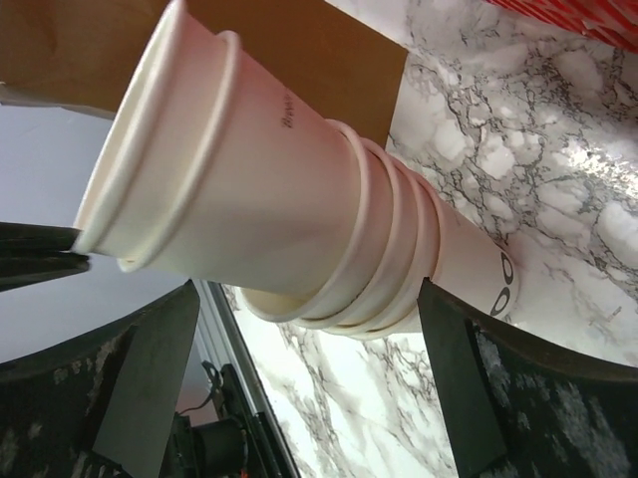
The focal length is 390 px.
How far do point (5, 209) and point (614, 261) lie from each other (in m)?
0.593

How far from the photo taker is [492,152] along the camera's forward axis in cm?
27.0

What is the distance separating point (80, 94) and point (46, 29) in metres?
0.031

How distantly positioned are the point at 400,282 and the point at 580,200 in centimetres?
14.4

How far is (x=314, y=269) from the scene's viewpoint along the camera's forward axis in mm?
138

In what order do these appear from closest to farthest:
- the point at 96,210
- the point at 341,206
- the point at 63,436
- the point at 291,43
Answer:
1. the point at 63,436
2. the point at 96,210
3. the point at 341,206
4. the point at 291,43

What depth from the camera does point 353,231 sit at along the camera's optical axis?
0.136m

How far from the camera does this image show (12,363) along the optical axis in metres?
0.078

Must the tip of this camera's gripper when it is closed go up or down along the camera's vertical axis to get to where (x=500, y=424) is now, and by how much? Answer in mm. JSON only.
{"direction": "down", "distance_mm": 19}

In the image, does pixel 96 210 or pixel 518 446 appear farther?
pixel 96 210

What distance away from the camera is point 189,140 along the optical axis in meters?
0.099

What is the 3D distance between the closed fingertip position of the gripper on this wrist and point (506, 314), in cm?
16.6

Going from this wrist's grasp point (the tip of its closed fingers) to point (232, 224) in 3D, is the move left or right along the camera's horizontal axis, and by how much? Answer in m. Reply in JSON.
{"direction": "left", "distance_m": 0.020}

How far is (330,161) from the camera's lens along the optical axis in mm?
130

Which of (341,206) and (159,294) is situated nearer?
(341,206)

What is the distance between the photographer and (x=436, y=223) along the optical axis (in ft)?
0.551

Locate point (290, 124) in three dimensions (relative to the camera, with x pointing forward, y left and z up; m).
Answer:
(0.121, 0.010, 0.036)

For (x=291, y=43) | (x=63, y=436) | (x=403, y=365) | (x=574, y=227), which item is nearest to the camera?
(x=63, y=436)

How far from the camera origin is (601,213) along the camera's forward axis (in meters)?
0.218

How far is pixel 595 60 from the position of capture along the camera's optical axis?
225mm

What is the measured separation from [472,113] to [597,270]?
0.448 feet

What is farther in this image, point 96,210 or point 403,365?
point 403,365

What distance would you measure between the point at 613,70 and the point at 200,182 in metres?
0.242

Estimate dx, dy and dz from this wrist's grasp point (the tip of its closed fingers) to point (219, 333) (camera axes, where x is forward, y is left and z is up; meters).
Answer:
(0.427, 0.144, -0.116)

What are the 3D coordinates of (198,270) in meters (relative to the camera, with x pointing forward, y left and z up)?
(0.124, 0.039, -0.009)

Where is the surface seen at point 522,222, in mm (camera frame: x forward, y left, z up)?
(251, -130, 12)

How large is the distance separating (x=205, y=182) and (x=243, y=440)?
0.461 metres
